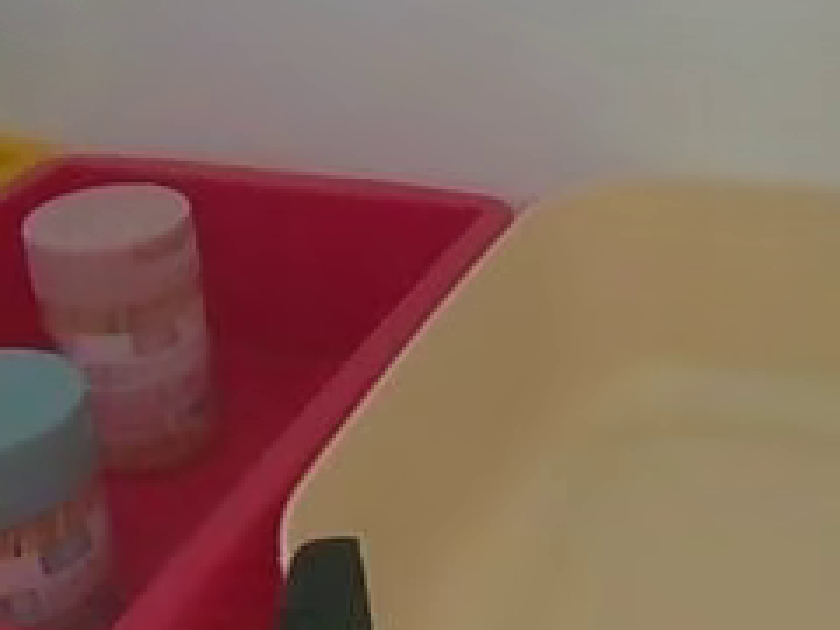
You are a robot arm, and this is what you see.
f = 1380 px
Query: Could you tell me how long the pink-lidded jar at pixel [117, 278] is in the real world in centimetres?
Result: 8.7
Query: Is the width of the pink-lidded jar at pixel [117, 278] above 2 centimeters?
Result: yep
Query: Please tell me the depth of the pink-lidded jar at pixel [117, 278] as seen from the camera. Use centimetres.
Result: 39.6
